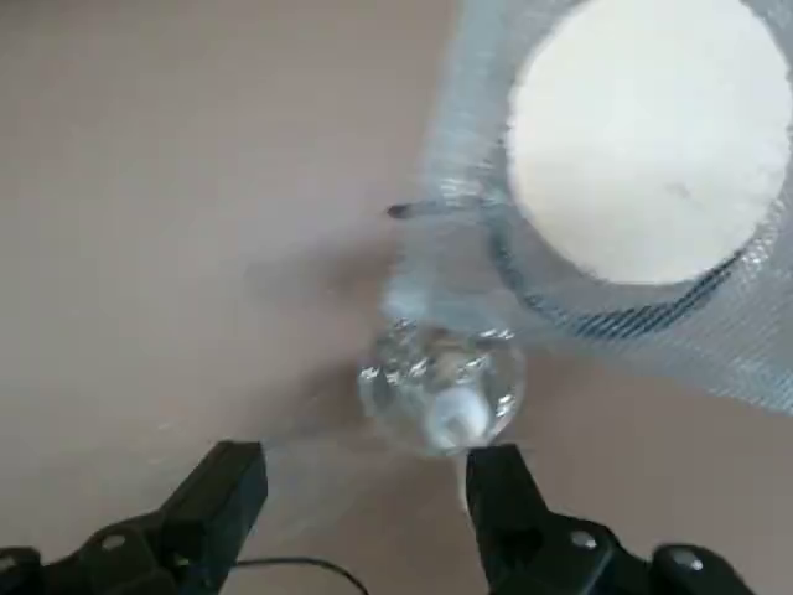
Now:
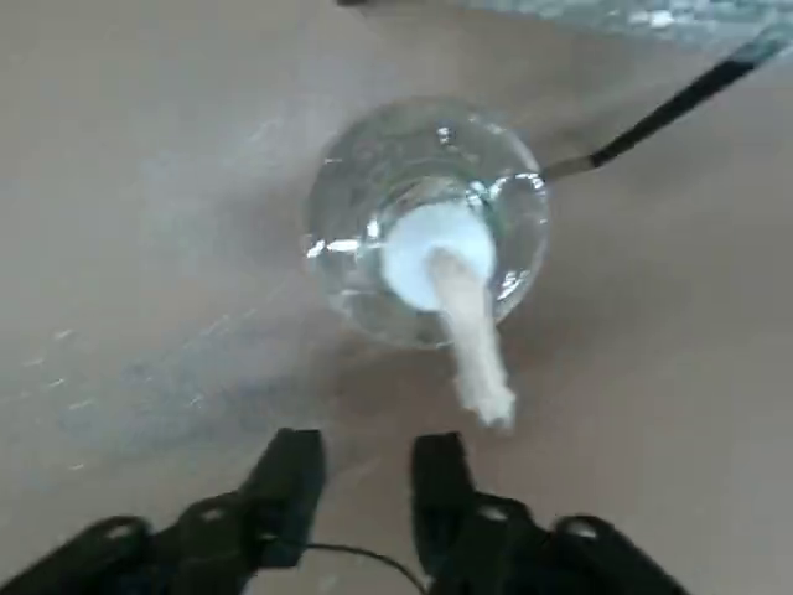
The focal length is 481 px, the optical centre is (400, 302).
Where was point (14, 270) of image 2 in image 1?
[145, 369]
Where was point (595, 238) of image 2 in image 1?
[563, 369]
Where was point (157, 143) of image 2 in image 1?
[260, 288]
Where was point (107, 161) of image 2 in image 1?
[223, 298]
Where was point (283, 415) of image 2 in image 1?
[327, 487]
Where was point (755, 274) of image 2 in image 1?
[678, 400]
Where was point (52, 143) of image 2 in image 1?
[188, 283]
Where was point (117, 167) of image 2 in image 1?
[229, 302]
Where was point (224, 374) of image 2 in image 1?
[287, 454]
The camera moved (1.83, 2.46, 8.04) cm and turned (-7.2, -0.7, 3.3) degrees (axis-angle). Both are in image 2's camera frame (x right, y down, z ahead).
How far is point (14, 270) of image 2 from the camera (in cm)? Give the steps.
Match in image 1: (145, 369)
Lens distortion: small
Without the rotation = (145, 369) rotated by (7.2, 0.7, -3.3) degrees = (158, 322)
Shift in x = 158 - 14 = 144 px
Pixels from centre = 158 - 400 = -242 px
Depth = (focal length * move right - pixels from centre * move ahead) / shift = (481 * 1.83 - (-242) * 8.04) / 144 = (880.23 - (-1945.68)) / 144 = 2825.91 / 144 = 19.6 cm
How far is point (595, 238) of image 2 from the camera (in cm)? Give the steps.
Match in image 1: (563, 369)
Lens distortion: small
Without the rotation = (563, 369) rotated by (7.2, 0.7, -3.3) degrees = (570, 299)
Shift in y = 299 - 238 = 61 px
Pixels from centre = 299 - 302 = -3 px
Depth = (focal length * move down - pixels from centre * move ahead) / shift = (481 * 2.46 - (-3) * 8.04) / 61 = (1183.26 - (-24.12)) / 61 = 1207.38 / 61 = 19.8 cm
